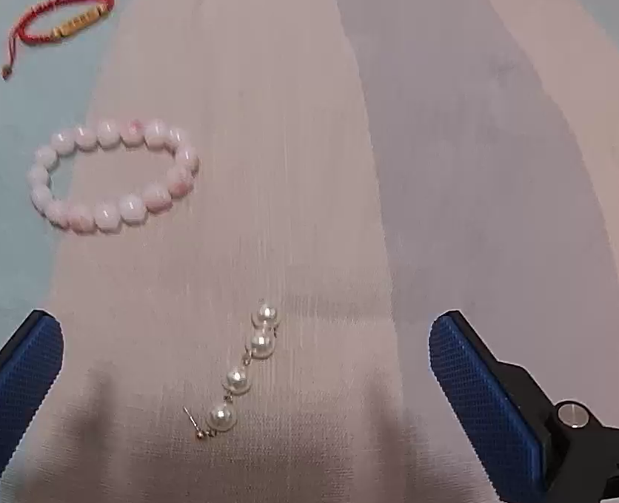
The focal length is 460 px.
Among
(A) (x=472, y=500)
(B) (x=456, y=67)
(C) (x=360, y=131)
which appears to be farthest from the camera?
(B) (x=456, y=67)

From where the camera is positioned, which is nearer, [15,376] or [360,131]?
[15,376]

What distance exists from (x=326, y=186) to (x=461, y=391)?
13.5 cm

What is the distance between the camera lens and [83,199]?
0.187 metres

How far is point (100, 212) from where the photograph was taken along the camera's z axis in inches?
7.22

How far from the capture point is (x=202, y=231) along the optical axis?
7.68 inches

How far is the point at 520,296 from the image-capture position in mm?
208

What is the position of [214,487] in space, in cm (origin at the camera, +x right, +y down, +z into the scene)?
(-3.2, 8.9, 15.2)

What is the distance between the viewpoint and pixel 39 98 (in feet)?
0.687

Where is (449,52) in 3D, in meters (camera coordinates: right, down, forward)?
(0.100, -0.134, 0.284)

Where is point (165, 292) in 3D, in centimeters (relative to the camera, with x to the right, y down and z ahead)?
(-5.9, 1.8, 18.1)

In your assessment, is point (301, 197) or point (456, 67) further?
point (456, 67)

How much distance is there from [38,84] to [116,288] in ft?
0.449

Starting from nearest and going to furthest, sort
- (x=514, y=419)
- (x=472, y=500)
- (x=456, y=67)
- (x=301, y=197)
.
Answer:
1. (x=514, y=419)
2. (x=472, y=500)
3. (x=301, y=197)
4. (x=456, y=67)

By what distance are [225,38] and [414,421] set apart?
233mm

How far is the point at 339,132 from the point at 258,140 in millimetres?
43

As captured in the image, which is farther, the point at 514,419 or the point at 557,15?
the point at 557,15

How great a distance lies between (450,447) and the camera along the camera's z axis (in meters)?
0.172

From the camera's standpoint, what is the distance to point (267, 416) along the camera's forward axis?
16.8 cm

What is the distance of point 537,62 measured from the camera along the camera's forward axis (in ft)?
0.984

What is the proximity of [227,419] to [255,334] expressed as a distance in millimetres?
36

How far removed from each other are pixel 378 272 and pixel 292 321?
1.77 inches

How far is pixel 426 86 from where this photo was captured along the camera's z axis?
10.32 inches
